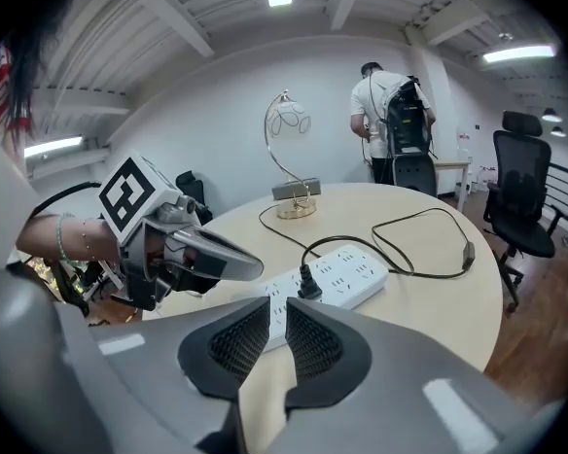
1. the depth at the strip @ (344, 274)? A rough figure will do.
0.2 meters
2. Need the farther of point (245, 172) and point (341, 200) from the camera.
Point (245, 172)
3. What's the range from the camera to point (213, 160)? A rough figure will do.
1.7 meters
4. Give me the range from the camera to point (192, 167). A rough figure will do.
1.7 meters
